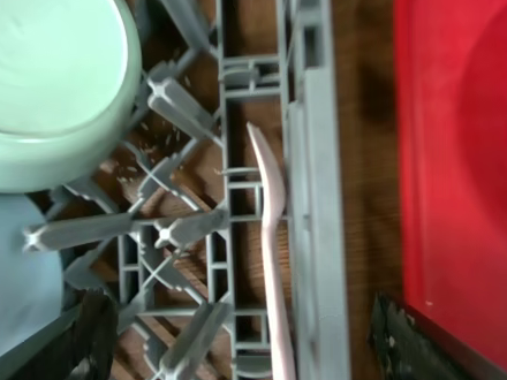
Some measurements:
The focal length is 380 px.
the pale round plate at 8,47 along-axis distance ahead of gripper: 7.3 centimetres
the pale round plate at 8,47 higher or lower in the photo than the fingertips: higher
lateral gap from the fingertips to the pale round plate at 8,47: 8.7 centimetres left
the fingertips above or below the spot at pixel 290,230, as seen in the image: below
